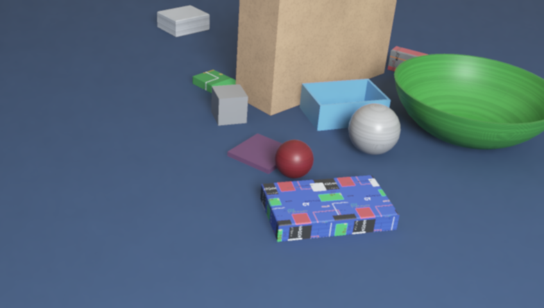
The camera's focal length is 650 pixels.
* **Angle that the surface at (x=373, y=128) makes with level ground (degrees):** 61 degrees
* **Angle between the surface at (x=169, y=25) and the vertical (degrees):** 0 degrees
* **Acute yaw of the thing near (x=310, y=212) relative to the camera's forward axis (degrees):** 74 degrees
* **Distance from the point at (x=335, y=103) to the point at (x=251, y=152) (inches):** 4.9 inches
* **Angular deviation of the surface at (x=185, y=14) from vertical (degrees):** 90 degrees
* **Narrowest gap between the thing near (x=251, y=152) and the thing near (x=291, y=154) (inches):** 0.2 inches
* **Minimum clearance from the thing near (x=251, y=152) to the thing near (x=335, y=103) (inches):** 2.4 inches
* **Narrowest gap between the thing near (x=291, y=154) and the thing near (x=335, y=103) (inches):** 3.4 inches
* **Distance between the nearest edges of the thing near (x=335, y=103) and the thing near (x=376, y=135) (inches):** 1.1 inches
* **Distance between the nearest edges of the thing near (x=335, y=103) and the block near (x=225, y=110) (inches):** 3.0 inches
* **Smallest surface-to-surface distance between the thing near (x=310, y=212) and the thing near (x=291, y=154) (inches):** 0.7 inches
